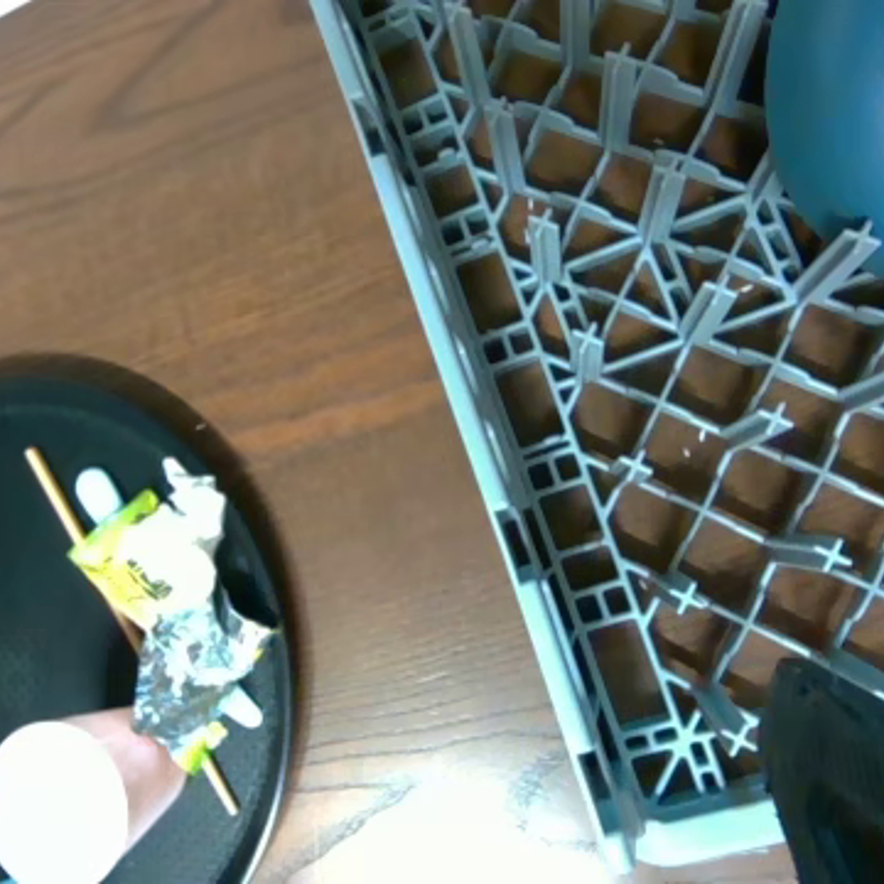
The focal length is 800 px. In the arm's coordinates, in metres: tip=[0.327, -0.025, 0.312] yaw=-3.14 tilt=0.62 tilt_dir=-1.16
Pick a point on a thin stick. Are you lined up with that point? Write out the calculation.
Thin stick: pixel (33, 453)
Going straight down, the gripper lands at: (513, 604)
Error right in the picture: about -0.290 m
Error up in the picture: about 0.073 m
Picture right, in the arm's axes = (cos(yaw), sin(yaw)) = (cos(-3.14), sin(-3.14)) = (-1.000, -0.002)
Picture up, in the arm's axes = (-sin(yaw), cos(yaw)) = (0.002, -1.000)
Move = error right * picture right + error up * picture up = -0.290 * (-1.000, -0.002) + 0.073 * (0.002, -1.000) = (0.290, -0.072) m
Target = tip + move = (0.327, -0.025) + (0.290, -0.072) = (0.617, -0.097) m
Distance to move = sqrt(0.290^2 + (-0.072)^2) = 0.299 m
Lined up (within 0.02 m)? 0.299 >= 0.02, so no
